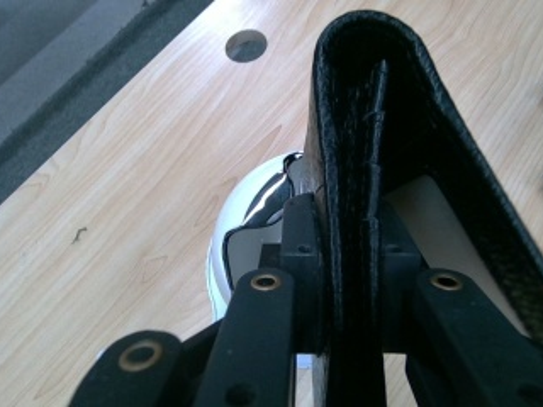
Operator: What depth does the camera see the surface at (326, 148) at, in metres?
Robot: It's about 0.087 metres away.
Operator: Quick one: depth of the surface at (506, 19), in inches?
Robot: Looks like 15.0 inches.
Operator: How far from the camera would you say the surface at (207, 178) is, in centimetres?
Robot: Depth: 37.1 centimetres.
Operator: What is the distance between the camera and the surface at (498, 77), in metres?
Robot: I'd estimate 0.356 metres.
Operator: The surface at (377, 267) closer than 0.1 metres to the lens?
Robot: yes
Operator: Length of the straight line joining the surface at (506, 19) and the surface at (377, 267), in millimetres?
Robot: Straight line: 436 millimetres.
